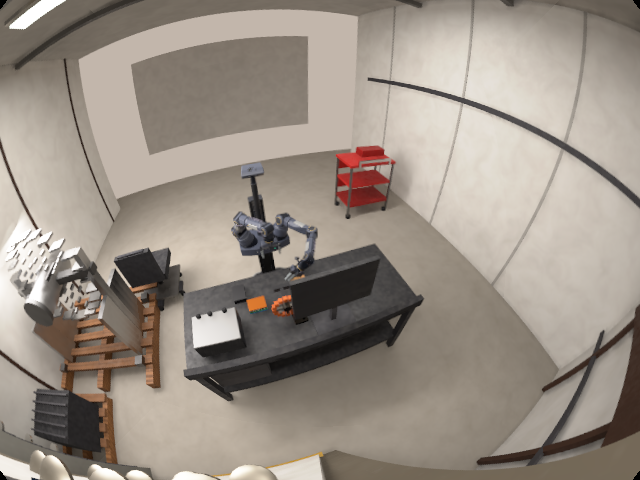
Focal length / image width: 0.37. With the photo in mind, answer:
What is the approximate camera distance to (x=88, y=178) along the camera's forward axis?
10.093 feet

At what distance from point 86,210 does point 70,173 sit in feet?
2.70

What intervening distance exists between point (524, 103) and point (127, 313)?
5.08 metres

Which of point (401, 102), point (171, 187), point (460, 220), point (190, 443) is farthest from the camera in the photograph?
point (171, 187)

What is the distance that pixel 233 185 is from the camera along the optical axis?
503.3 centimetres

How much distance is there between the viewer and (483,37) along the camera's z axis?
1.74 m

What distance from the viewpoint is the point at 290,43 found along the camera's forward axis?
6.93 metres

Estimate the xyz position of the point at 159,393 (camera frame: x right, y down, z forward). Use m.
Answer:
(-1.698, 1.624, 1.736)

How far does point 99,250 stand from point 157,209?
63.39 inches

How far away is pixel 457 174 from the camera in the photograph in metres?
3.13

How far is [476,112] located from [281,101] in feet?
26.38

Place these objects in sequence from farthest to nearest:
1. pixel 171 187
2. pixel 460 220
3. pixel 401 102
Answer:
pixel 171 187
pixel 401 102
pixel 460 220

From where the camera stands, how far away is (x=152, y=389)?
1749 millimetres

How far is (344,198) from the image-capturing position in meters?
4.09

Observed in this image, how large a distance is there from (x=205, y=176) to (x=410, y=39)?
5.53m

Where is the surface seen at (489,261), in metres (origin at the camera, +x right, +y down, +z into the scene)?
(2.507, 0.318, 2.888)

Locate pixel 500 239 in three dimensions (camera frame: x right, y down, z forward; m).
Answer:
(2.503, -0.007, 2.636)

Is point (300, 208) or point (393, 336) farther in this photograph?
point (300, 208)

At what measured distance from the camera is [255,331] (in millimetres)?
1576

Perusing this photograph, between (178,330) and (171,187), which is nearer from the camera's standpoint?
(178,330)

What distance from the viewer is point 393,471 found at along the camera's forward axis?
27.2 cm

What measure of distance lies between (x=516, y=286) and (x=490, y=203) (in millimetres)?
1224
